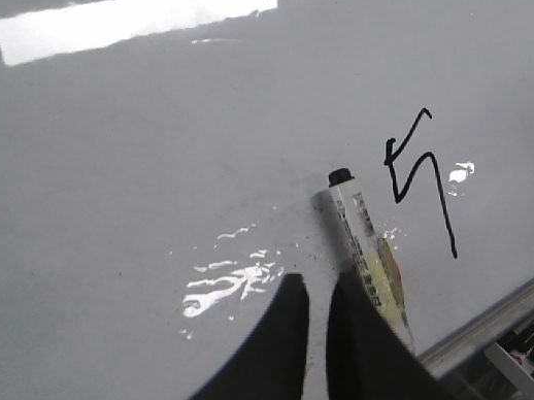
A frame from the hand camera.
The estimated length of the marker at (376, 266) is 5 inches.
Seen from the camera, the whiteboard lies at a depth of 11 inches.
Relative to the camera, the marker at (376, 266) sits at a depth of 11 inches.
